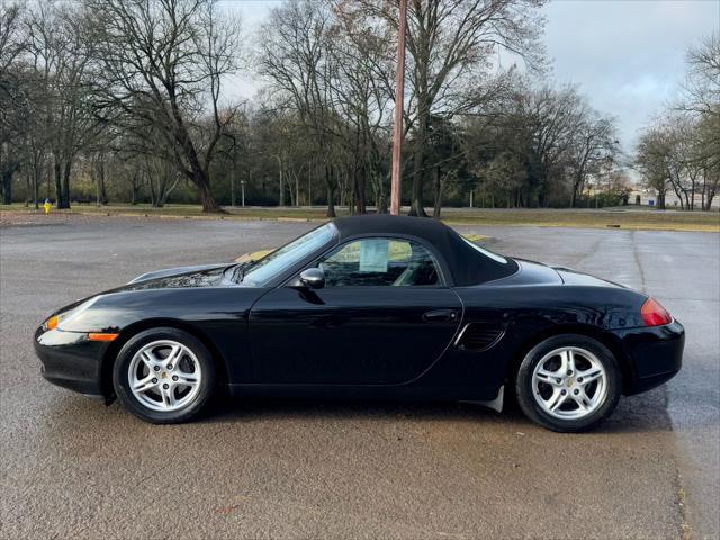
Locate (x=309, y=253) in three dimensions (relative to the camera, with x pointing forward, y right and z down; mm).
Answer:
(3672, -326, -106)

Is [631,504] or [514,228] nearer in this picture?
[631,504]

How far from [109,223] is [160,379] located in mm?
26903

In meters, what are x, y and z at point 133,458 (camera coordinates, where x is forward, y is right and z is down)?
(3.16, -1.27, 1.06)

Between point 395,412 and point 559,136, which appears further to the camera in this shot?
point 559,136

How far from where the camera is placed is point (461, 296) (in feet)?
11.6

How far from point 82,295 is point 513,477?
700 cm

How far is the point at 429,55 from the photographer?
109 ft

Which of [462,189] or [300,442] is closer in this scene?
[300,442]

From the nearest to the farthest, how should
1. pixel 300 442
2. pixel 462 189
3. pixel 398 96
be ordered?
pixel 300 442 → pixel 398 96 → pixel 462 189

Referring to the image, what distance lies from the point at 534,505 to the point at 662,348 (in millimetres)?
1549

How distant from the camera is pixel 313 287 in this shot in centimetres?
352

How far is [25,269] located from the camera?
10805 mm

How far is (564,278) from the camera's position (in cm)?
398

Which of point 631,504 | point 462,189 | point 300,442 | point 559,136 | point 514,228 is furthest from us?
point 559,136

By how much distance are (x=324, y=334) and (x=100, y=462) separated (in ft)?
4.69

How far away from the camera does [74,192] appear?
244 feet

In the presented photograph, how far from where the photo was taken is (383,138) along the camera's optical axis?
37.8 m

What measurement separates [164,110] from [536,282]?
38322mm

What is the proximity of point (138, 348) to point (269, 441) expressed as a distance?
1.02 meters

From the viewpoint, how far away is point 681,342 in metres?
3.74

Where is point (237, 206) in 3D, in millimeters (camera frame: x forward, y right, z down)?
(67875, -14698, -7654)

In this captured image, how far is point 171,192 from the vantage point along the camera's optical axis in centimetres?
7350
